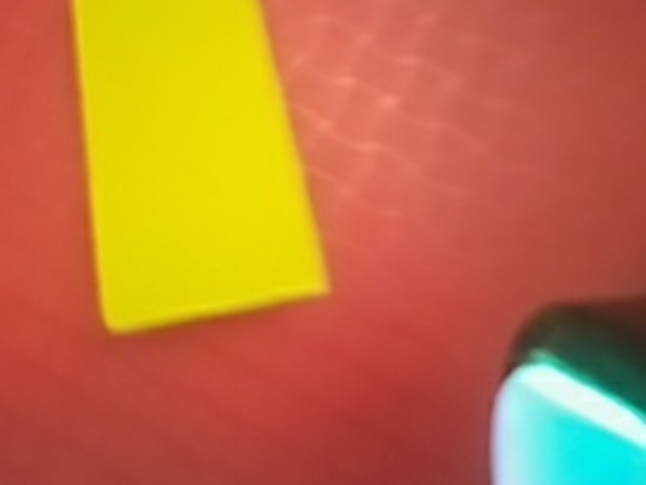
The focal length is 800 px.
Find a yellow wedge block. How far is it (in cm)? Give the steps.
Pixel: (188, 133)
Edge pixels: (86, 152), (288, 112)
Size in the image = √((288 − 86)² + (152 − 112)²) = 206 px
Actual size ≈ 3.0 cm
Distance from the camera = focal length × actual size ÷ size in the image = 800 × 3.0 ÷ 206 = 11.7 cm
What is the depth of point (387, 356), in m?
0.13
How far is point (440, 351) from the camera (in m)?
0.13
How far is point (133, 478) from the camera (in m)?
0.12
